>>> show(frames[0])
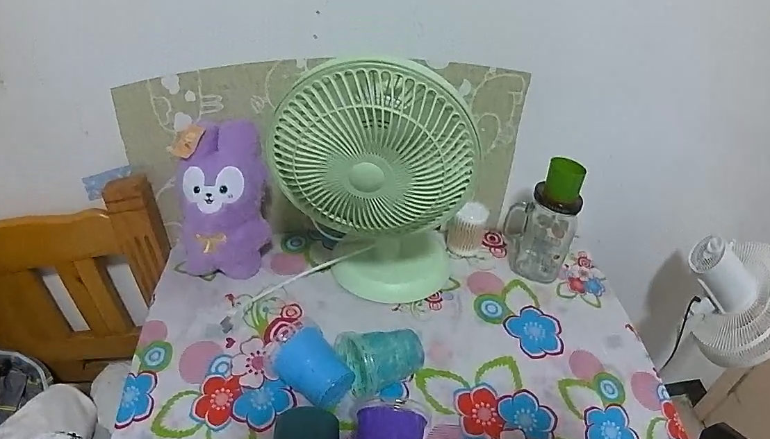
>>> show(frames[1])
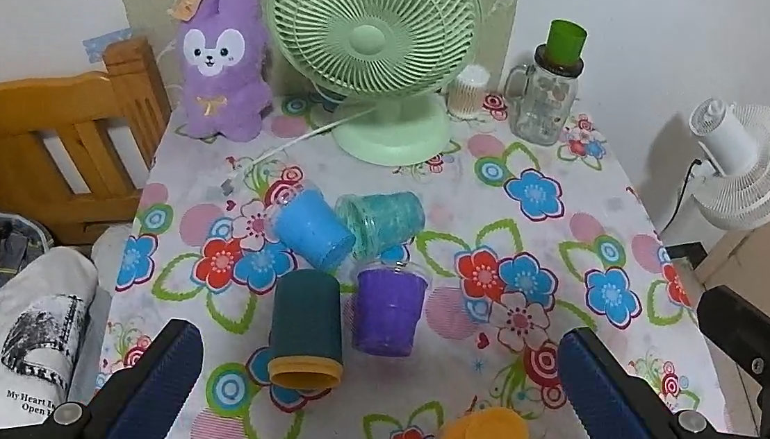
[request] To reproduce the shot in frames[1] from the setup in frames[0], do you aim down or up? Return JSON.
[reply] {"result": "down"}
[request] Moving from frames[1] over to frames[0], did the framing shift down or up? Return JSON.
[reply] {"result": "up"}
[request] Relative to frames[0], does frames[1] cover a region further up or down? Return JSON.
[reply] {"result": "down"}
